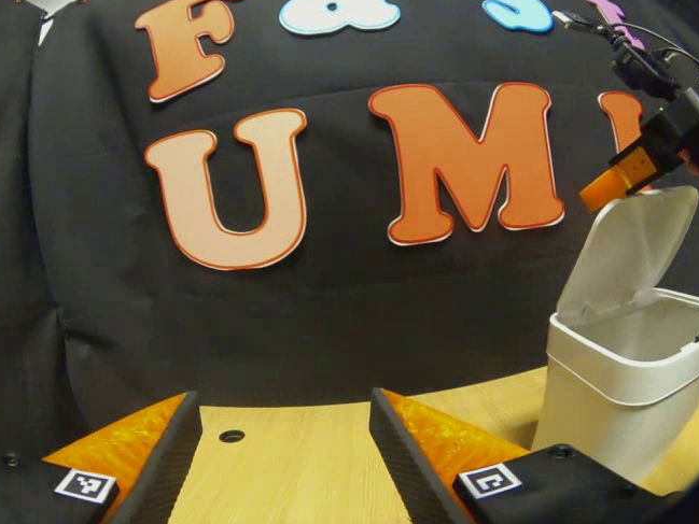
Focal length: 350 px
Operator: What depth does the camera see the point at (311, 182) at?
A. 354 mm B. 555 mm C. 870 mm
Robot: B.
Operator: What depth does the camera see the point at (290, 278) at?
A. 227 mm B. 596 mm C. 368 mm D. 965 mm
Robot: B.
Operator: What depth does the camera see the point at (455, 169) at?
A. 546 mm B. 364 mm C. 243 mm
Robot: A.
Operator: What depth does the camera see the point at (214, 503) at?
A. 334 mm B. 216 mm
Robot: A.
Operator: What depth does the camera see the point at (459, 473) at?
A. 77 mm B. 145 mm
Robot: A.
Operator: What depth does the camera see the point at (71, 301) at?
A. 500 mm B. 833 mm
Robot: A.
